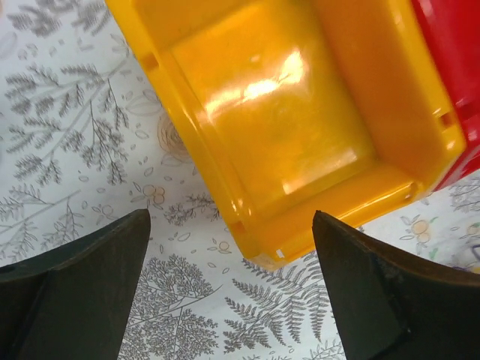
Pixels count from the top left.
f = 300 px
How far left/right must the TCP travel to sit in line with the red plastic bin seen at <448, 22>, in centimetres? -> I'd say 9.6cm to the right.
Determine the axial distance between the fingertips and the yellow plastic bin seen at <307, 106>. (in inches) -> 3.7in or so.
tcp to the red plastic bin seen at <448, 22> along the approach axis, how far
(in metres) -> About 0.056m along the axis.
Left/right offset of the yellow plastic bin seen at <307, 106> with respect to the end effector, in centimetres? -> For the yellow plastic bin seen at <307, 106>: 5.3cm to the right.
